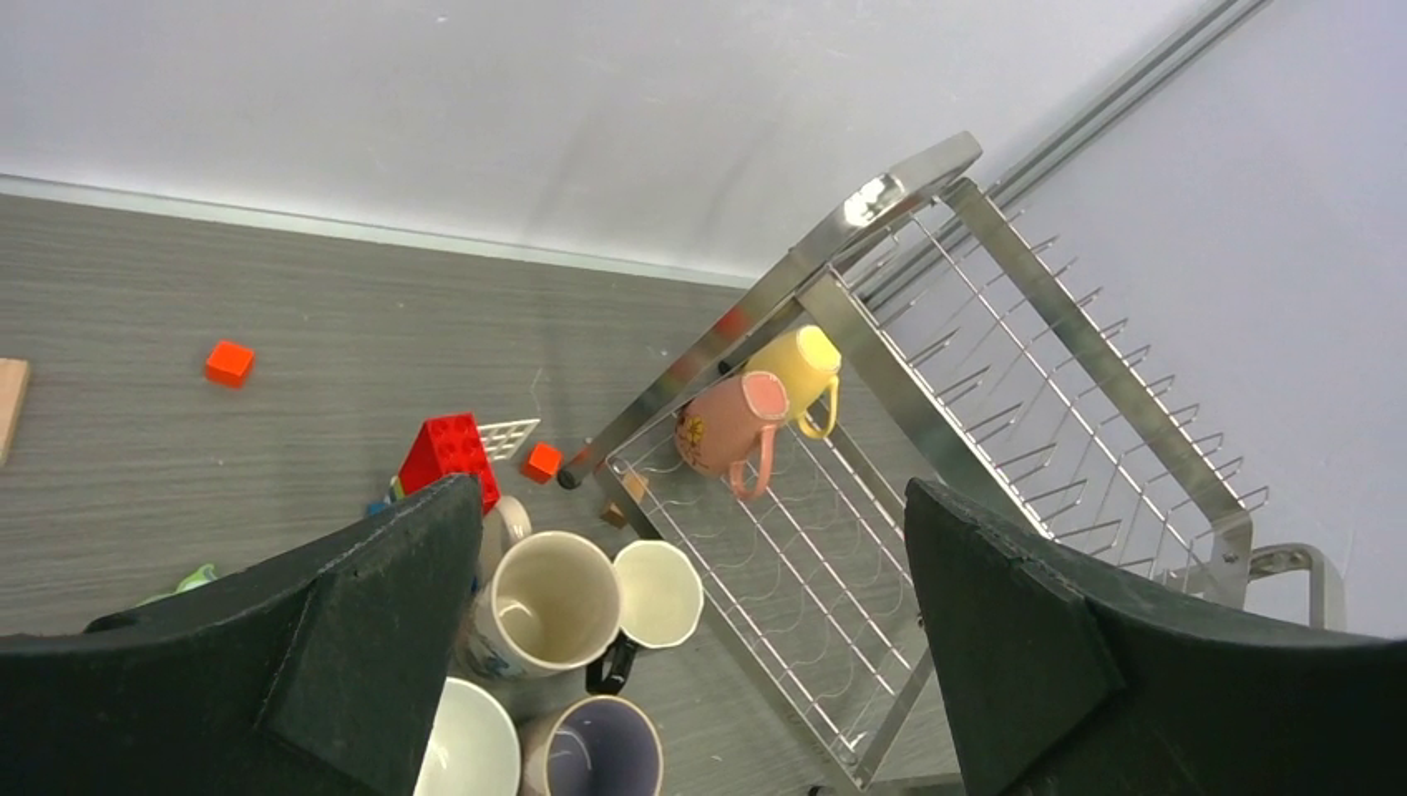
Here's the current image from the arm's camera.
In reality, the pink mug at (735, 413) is 0.096 meters wide.
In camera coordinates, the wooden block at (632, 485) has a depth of 0.694 meters.
